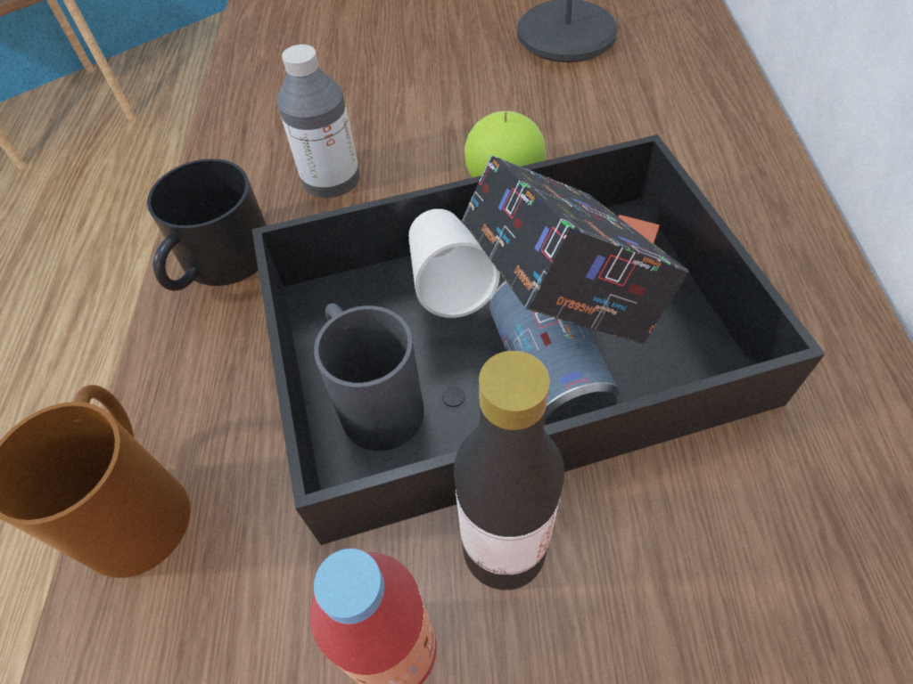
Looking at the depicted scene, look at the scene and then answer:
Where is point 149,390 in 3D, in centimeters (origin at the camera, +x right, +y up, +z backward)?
(-26.4, -4.2, -55.2)

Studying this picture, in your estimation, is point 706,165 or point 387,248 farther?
point 706,165

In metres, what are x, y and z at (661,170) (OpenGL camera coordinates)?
(0.190, 0.160, -0.597)

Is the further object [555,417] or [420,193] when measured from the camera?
[420,193]

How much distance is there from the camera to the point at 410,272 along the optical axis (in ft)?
2.00

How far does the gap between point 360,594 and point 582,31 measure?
75.3cm

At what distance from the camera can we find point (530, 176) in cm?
51.0

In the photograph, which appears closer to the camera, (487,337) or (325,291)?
(487,337)

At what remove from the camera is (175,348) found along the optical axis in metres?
0.58

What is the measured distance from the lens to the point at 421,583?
0.45 m

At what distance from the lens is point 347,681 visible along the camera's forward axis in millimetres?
417

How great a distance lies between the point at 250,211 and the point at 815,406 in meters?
0.51

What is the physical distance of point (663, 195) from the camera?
23.80 inches

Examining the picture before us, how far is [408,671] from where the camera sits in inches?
14.13

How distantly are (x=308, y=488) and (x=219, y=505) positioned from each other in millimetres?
100

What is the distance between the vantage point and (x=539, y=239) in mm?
421

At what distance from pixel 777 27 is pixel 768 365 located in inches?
19.90

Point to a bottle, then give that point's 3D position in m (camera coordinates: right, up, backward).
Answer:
[316, 126], at (-0.132, 0.204, -0.607)
